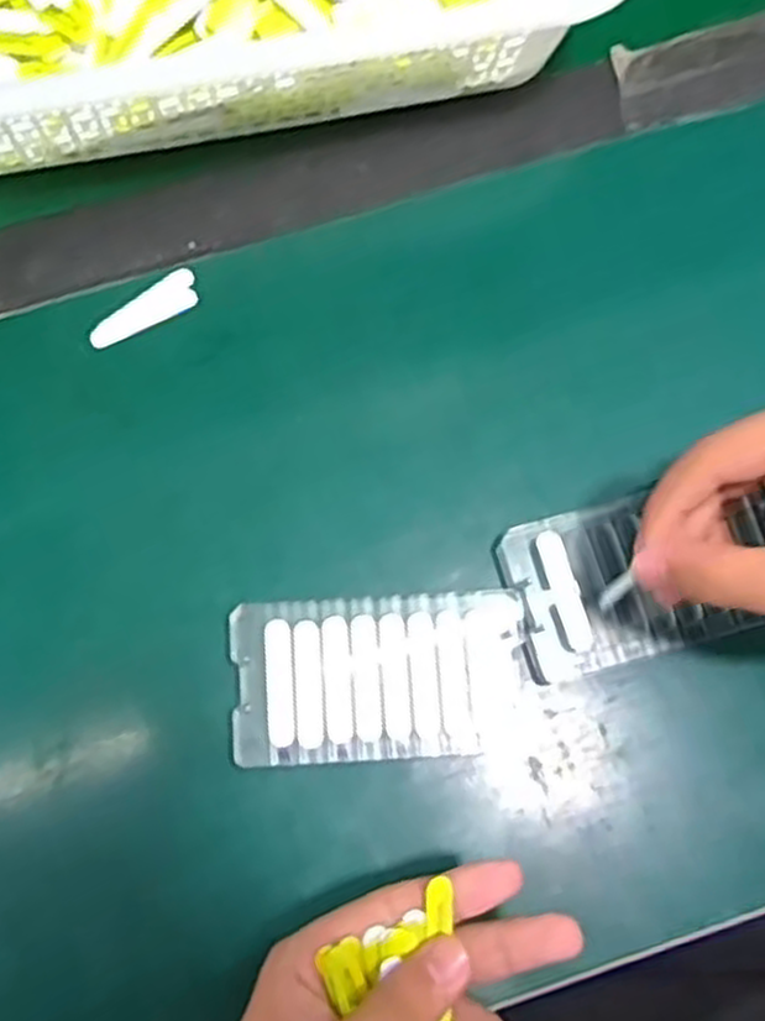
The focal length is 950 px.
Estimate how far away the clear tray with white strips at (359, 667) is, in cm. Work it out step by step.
Opposite edges: (237, 691), (527, 675)
Physical size ≈ 12.1 cm
Apparent size = √((527 − 237)² + (691 − 675)²) = 290 px
Depth = focal length × physical size ÷ apparent size = 950 × 12.1 ÷ 290 = 39.6 cm
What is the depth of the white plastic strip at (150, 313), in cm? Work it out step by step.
Opposite edges: (88, 336), (194, 284)
Physical size ≈ 5.4 cm
Apparent size = √((194 − 88)² + (336 − 284)²) = 118 px
Depth = focal length × physical size ÷ apparent size = 950 × 5.4 ÷ 118 = 43.5 cm
